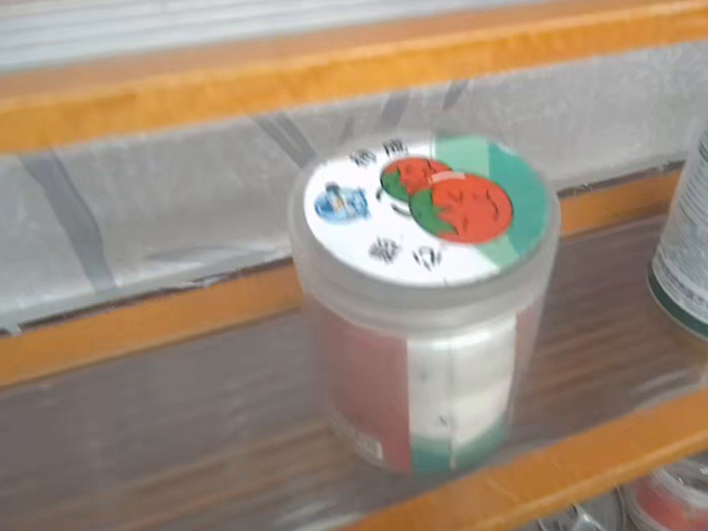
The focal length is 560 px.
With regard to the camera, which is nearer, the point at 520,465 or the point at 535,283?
the point at 535,283

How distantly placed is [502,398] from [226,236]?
1.326ft

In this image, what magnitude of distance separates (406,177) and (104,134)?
3.64 inches

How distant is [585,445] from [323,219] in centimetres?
12.5

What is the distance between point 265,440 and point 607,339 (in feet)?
0.498

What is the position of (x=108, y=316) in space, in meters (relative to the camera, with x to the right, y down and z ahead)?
(-0.106, 0.022, 0.261)

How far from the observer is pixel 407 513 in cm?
18.5

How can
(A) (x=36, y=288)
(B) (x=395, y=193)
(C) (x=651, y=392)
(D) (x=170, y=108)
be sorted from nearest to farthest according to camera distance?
1. (D) (x=170, y=108)
2. (B) (x=395, y=193)
3. (C) (x=651, y=392)
4. (A) (x=36, y=288)

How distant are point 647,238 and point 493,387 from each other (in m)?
0.160

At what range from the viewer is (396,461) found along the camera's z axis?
197mm

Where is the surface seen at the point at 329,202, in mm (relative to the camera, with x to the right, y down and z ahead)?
(-6, -17, 172)

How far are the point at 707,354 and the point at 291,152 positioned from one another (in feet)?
1.258

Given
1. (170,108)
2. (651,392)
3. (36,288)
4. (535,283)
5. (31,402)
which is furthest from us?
(36,288)

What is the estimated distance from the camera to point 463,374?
6.43 inches

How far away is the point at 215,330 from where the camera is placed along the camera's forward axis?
0.842ft

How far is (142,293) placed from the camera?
1.710 ft

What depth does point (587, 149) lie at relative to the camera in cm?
61.0

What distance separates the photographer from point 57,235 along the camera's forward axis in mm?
505

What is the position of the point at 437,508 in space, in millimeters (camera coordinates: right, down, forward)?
(29, 77, 184)

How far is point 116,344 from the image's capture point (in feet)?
0.829

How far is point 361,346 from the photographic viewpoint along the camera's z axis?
164 mm

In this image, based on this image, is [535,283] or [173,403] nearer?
[535,283]

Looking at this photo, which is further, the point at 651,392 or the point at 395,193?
the point at 651,392
